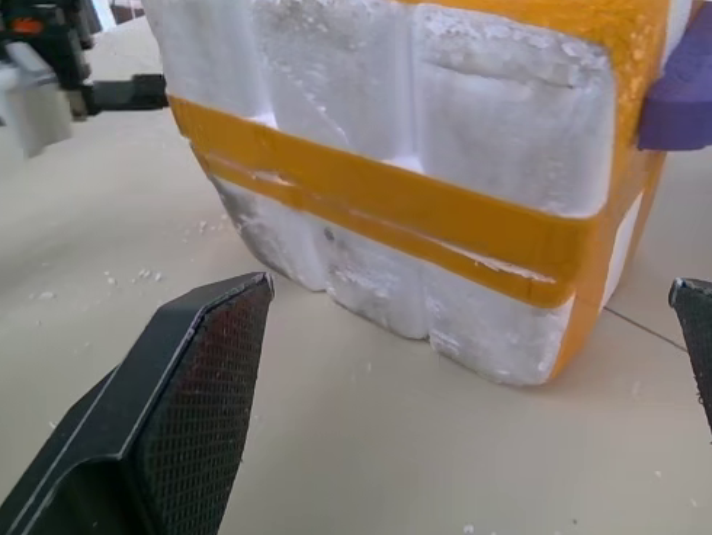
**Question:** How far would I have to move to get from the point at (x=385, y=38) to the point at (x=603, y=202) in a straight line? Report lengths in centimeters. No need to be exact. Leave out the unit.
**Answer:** 10

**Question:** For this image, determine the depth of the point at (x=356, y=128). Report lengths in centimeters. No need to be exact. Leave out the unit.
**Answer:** 24

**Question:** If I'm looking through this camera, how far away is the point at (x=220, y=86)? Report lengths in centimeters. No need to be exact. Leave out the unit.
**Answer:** 28

